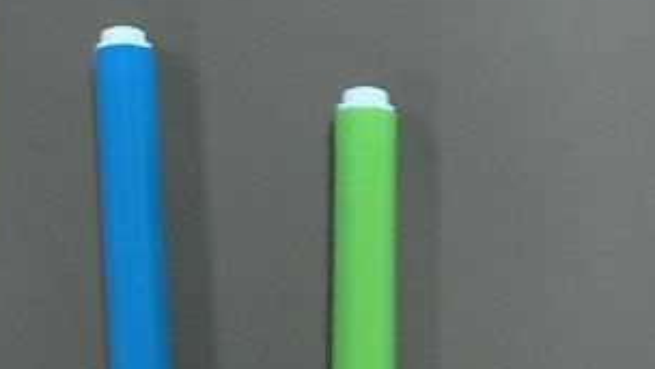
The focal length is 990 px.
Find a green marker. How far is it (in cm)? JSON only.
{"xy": [367, 121], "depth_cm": 25.9}
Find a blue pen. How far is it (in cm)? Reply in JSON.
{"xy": [128, 80], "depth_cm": 26.4}
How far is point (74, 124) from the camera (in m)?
0.276
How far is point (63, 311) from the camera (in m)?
0.266
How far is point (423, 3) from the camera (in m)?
0.281
